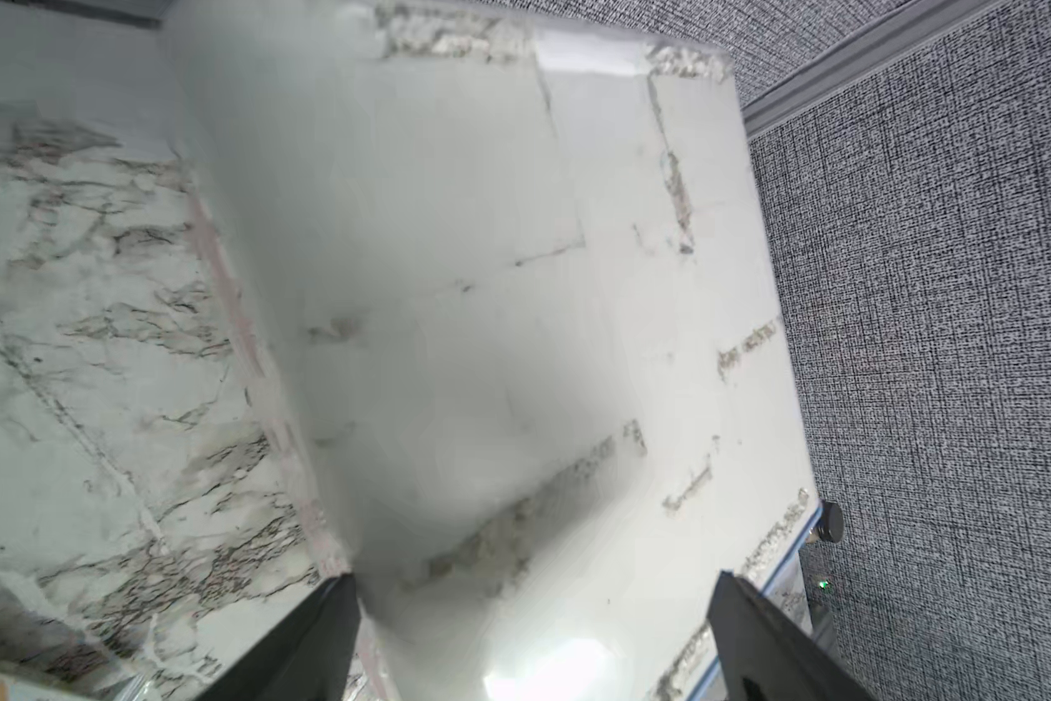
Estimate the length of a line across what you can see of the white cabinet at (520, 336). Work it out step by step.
Real size: about 29.2 cm
Edge pixels: (248, 391), (776, 285)
Size in the image = sqrt((776 - 248)^2 + (391 - 285)^2) = 539 px
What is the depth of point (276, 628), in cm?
7.4
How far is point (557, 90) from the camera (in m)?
0.109
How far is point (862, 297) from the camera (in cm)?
56.7
